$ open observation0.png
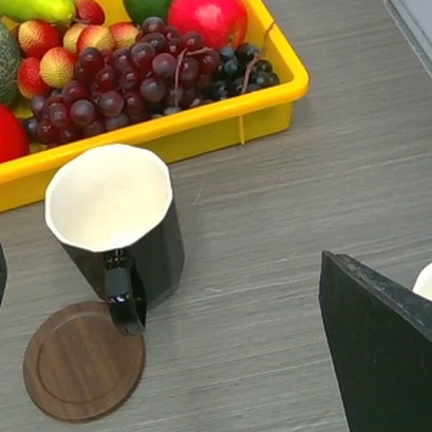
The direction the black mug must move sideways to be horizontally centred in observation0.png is right.
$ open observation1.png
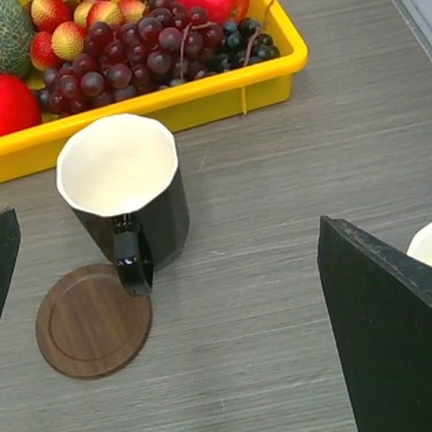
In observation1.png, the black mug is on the left.
